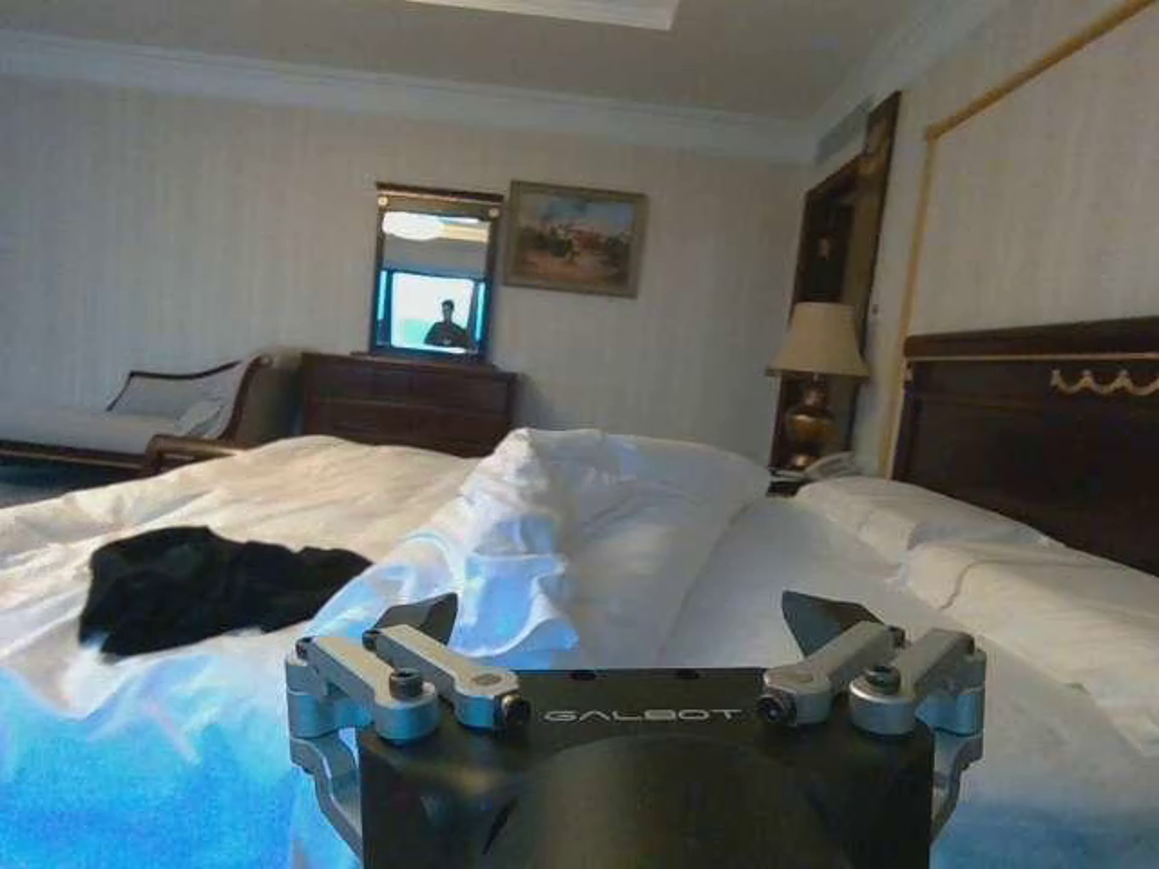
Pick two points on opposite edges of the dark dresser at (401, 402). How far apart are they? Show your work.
Real size ≈ 113.2 cm
Opposite edges: (303, 393), (512, 414)
Size in the image = √((512 - 303)² + (414 - 393)²) = 210 px
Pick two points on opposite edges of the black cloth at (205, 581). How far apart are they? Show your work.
Real size ≈ 36.7 cm
Opposite edges: (87, 602), (358, 555)
Size in the image = √((358 - 87)² + (602 - 555)²) = 275 px
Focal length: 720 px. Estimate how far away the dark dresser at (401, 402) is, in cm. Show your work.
Depth = focal length · real size / size in the image = 720 · 113.2 / 210 = 388.1 cm
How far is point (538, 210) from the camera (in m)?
4.214
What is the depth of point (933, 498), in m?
2.108
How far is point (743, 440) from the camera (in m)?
4.361
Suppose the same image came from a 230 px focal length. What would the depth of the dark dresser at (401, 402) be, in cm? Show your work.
Depth = focal length · real size / size in the image = 230 · 113.2 / 210 = 124.0 cm
